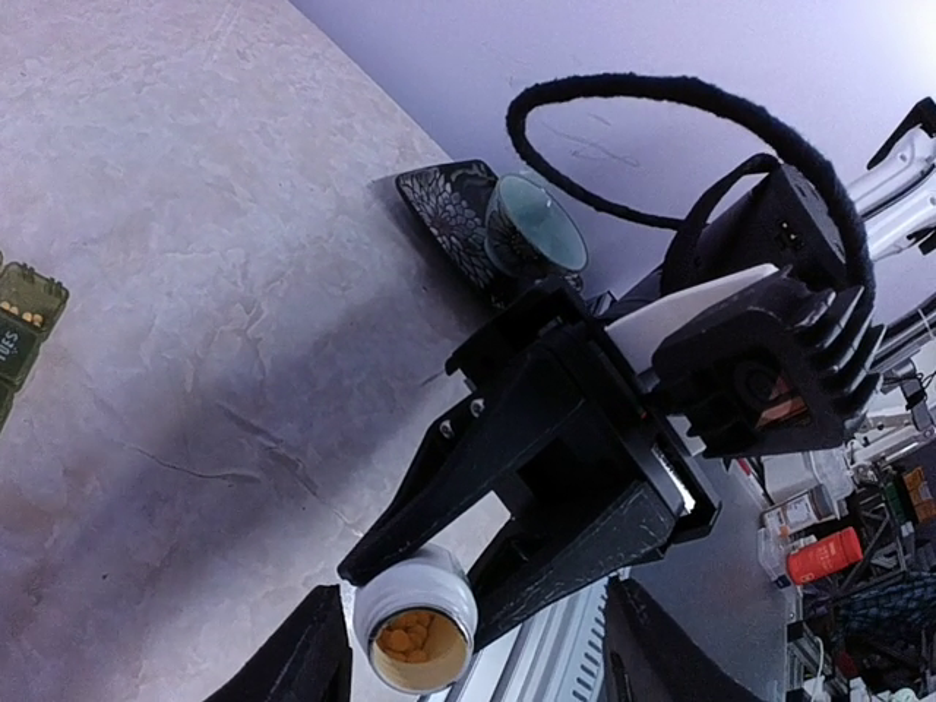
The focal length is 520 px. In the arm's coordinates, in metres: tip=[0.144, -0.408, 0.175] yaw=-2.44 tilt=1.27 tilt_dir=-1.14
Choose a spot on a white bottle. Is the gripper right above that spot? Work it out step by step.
White bottle: at (424, 588)
Where the gripper would land: (457, 612)
Gap right in the picture ≈ -0.005 m
Gap up in the picture ≈ 0.005 m
Picture right, in the arm's axes = (cos(yaw), sin(yaw)) = (cos(-2.44), sin(-2.44)) = (-0.764, -0.645)
Picture up, in the arm's axes = (-sin(yaw), cos(yaw)) = (0.645, -0.764)
Move = gap right · picture right + gap up · picture up = -0.005 · (-0.764, -0.645) + 0.005 · (0.645, -0.764) = (0.007, -0.001) m
Target = tip + move = (0.144, -0.408) + (0.007, -0.001) = (0.151, -0.409) m
Distance to move = √(0.007² + (-0.001)²) = 0.007 m
Lined up (within 0.02 m)? 0.007 < 0.02, so yes
